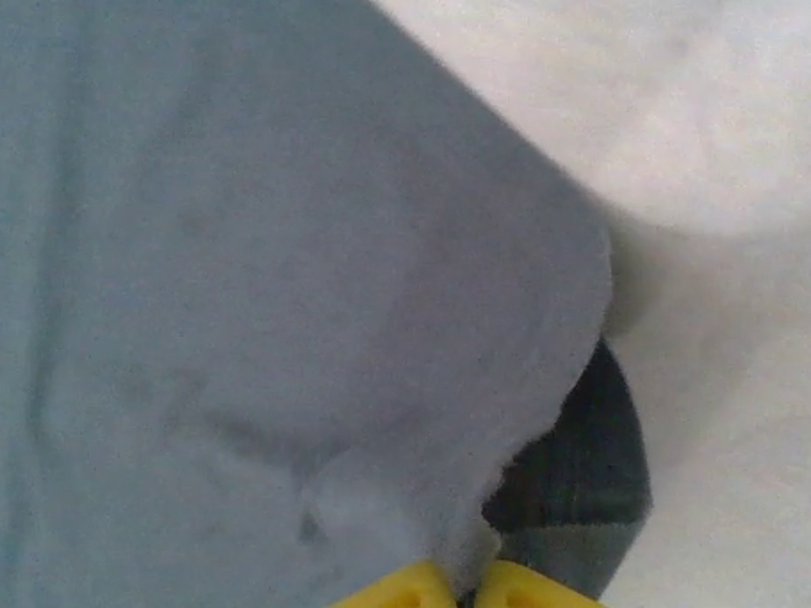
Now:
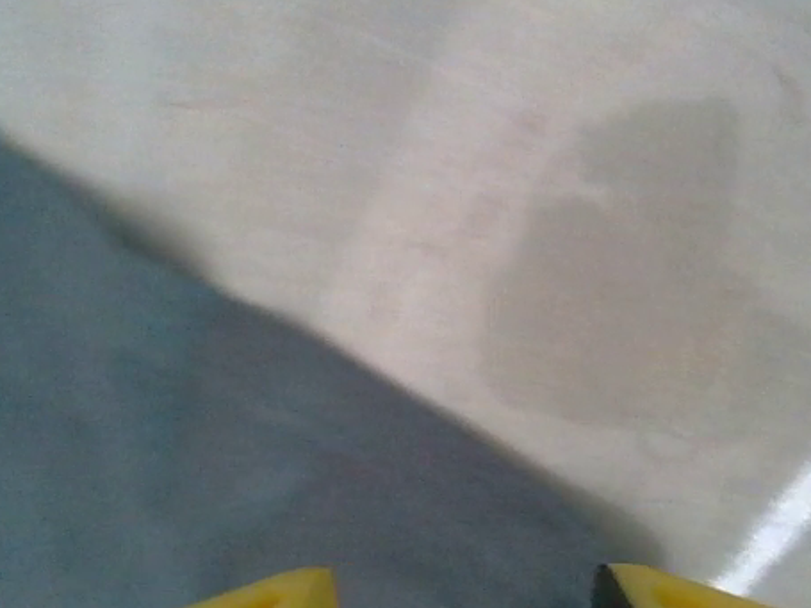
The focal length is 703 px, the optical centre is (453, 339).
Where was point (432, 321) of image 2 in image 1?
out of view
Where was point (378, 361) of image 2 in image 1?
out of view
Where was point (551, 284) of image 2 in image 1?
out of view
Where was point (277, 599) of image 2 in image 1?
on the gripper
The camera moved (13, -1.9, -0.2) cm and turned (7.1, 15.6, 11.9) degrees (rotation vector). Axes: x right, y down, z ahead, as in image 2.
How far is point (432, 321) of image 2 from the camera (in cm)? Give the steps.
Match in image 1: out of view, so can't triangulate
Estimated depth ≈ 15.4 cm
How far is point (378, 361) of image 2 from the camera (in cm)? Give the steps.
Match in image 1: out of view, so can't triangulate
Estimated depth ≈ 16.0 cm
